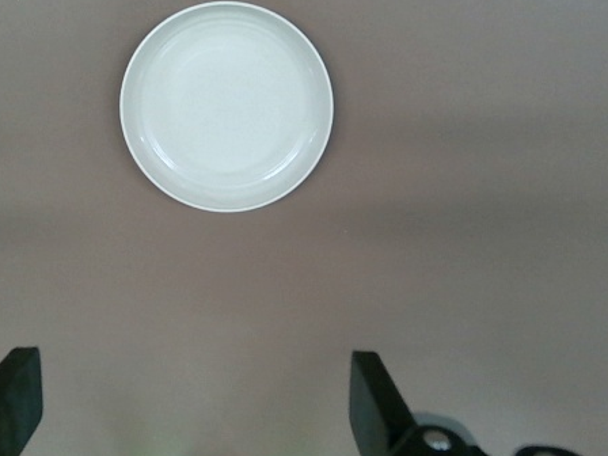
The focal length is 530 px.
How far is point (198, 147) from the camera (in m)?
0.519
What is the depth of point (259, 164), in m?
0.524
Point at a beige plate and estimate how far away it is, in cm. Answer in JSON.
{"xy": [228, 106], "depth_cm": 50.8}
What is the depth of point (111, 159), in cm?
52.9
